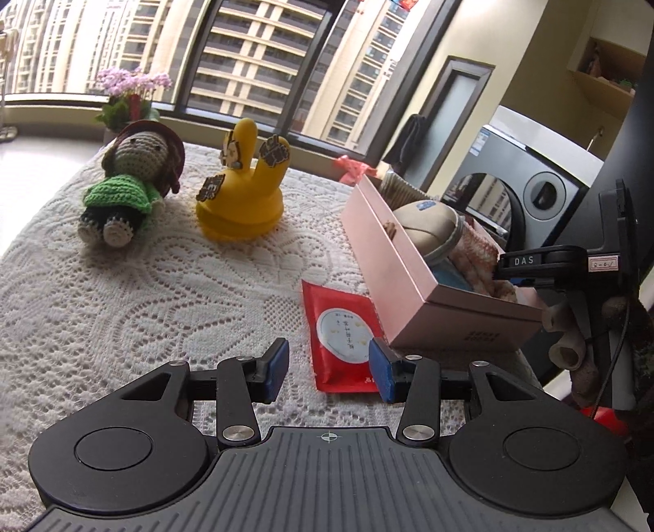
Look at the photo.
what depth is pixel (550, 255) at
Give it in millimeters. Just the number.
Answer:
199
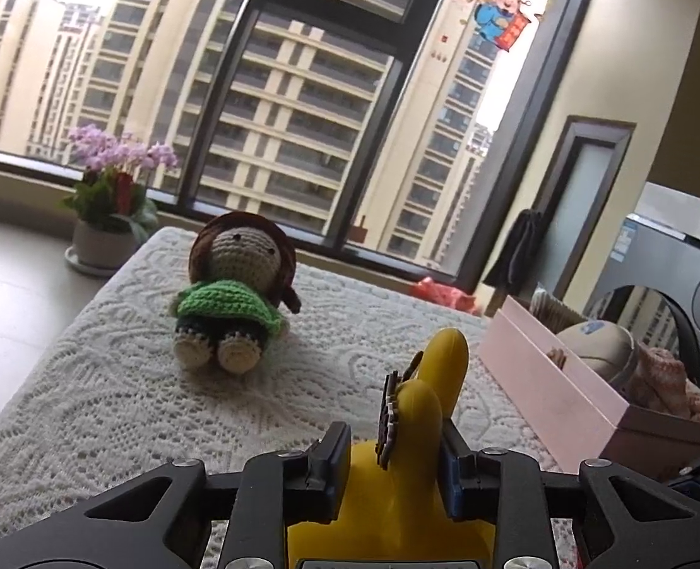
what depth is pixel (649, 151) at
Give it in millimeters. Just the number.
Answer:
1343
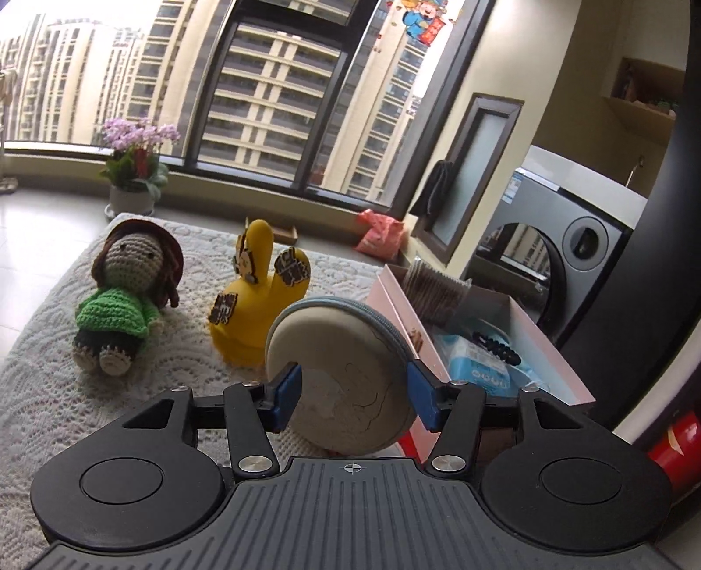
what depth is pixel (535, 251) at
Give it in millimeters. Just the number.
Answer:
1023
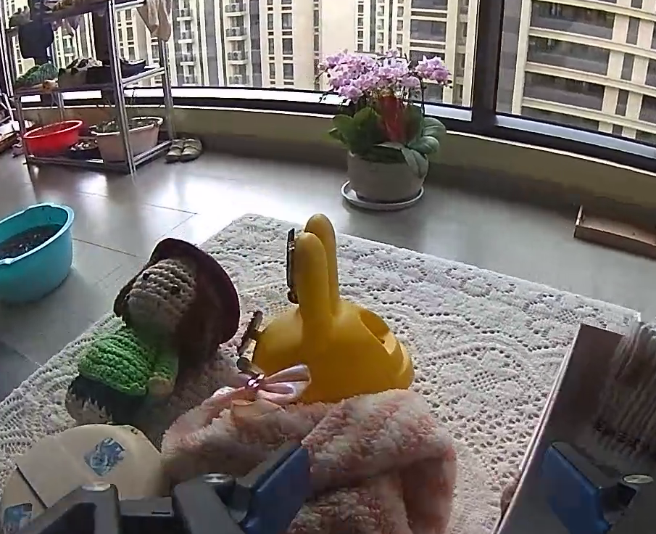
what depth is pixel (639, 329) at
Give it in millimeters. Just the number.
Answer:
214
